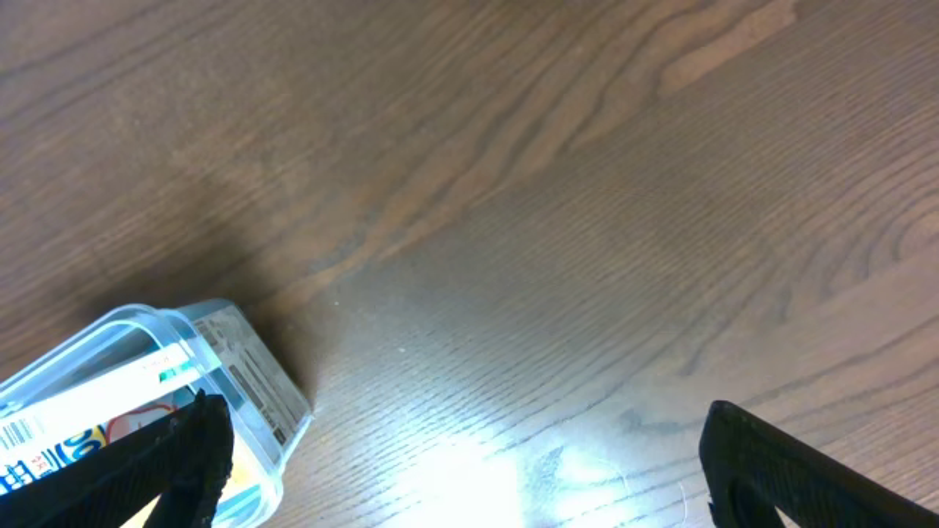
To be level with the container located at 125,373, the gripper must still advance 134 mm.
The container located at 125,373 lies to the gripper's left.
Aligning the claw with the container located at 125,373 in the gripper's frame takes 185 mm left and 90 mm down.
